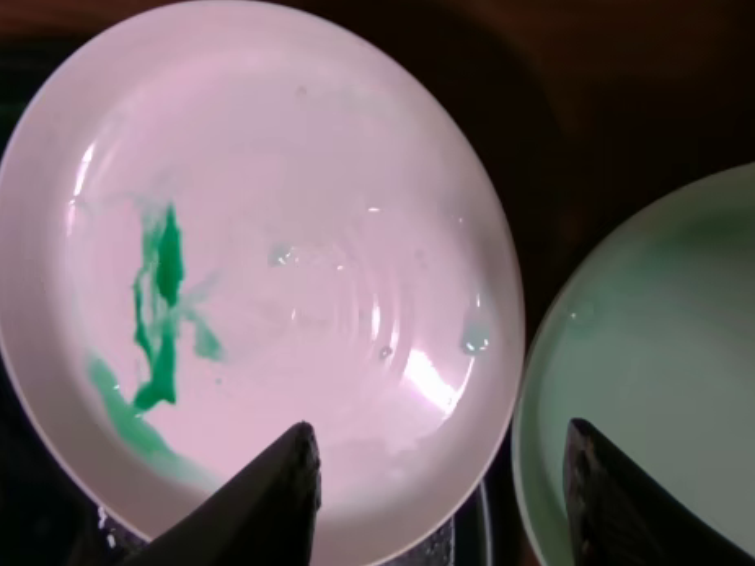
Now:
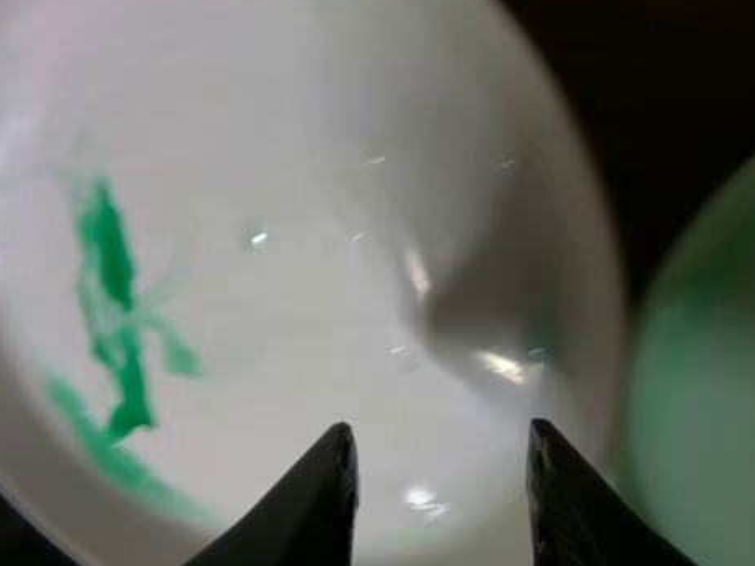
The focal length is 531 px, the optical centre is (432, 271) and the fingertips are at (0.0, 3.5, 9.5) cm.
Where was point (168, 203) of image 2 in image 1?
[217, 227]
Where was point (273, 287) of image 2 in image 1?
[286, 294]
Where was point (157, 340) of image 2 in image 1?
[191, 329]
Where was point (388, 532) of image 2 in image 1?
[353, 490]
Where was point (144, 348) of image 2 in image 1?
[178, 335]
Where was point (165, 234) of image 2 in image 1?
[210, 249]
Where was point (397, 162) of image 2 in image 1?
[389, 212]
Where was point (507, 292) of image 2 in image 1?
[452, 309]
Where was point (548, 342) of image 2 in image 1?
[482, 346]
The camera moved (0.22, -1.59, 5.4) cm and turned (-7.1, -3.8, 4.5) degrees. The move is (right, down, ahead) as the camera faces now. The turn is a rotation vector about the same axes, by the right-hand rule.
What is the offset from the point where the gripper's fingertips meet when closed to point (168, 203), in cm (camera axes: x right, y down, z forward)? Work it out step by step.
Match in image 1: (217, 227)
Lens distortion: small
Corrected for the turn = (217, 227) rotated by (7.1, 3.8, -4.5) degrees = (249, 177)
Parallax in x = 249 − 168 = 81 px
Pixels from centre = 249 − 432 = -183 px
Depth = (focal length × move right − pixels from centre × move ahead) / parallax = (531 × 0.22 − (-183) × 5.4) / 81 = (116.82 − (-988.2)) / 81 = 1105.02 / 81 = 13.6 cm
Right of the camera = (x − centre x) × depth / focal length = (168 − 432) × 13.6 / 531 = -6.8 cm
Down from the camera = (y − centre y) × depth / focal length = (203 − 271) × 13.6 / 531 = -1.7 cm
Offset = (right, down, depth) − fingertips = (-6.8, -1.7, 13.6) − (0.0, 3.5, 9.5) = (-6.8, -5.2, 4.1) cm
Between the fingers? no
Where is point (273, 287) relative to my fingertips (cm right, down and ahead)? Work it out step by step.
Match in image 1: (286, 294)
Lens distortion: small
Corrected for the turn = (286, 294) rotated by (7.1, 3.8, -4.5) degrees = (323, 238)
Parallax in x = 323 − 273 = 50 px
Pixels from centre = 323 − 432 = -109 px
Depth = (focal length × move right − pixels from centre × move ahead) / parallax = (531 × 0.22 − (-109) × 5.4) / 50 = (116.82 − (-588.6)) / 50 = 705.42 / 50 = 14.1 cm
Right of the camera = (x − centre x) × depth / focal length = (273 − 432) × 14.1 / 531 = -4.2 cm
Down from the camera = (y − centre y) × depth / focal length = (287 − 271) × 14.1 / 531 = 0.4 cm
Offset = (right, down, depth) − fingertips = (-4.2, 0.4, 14.1) − (0.0, 3.5, 9.5) = (-4.2, -3.1, 4.6) cm
Between the fingers? no
